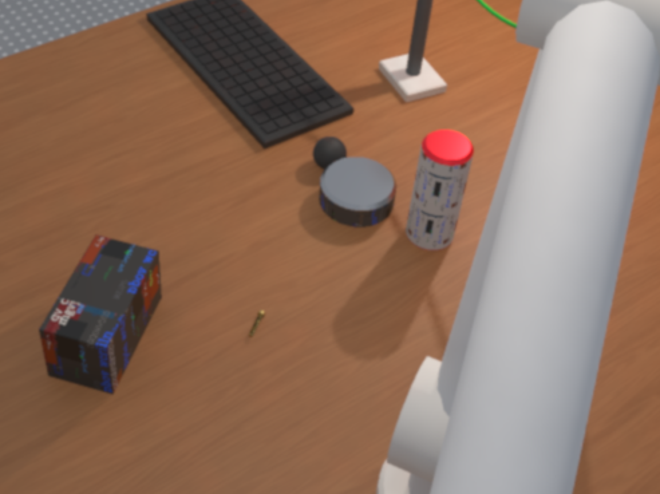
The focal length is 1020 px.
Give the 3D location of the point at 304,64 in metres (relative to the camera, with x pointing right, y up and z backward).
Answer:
(-0.032, 0.233, -1.299)

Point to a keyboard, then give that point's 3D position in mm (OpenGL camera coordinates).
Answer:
(249, 67), at (-102, 227, -1282)

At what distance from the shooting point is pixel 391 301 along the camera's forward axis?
41.83 inches

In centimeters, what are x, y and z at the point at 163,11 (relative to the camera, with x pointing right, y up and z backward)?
(-22.3, 31.6, -135.1)

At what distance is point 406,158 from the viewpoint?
3.980 ft

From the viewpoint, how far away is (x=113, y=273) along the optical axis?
96.3cm

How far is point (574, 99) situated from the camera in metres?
0.579

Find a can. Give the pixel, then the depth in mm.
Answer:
(438, 189), 1044 mm

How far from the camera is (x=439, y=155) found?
1.020m

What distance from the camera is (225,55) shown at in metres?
1.295

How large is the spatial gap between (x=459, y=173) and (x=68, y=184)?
0.439 m

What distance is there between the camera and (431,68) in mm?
1311

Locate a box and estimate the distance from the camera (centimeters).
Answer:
(102, 313), 93.1 centimeters

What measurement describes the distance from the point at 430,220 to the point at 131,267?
31.7 cm

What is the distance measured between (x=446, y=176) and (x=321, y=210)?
173 millimetres

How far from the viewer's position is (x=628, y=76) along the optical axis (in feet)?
1.914
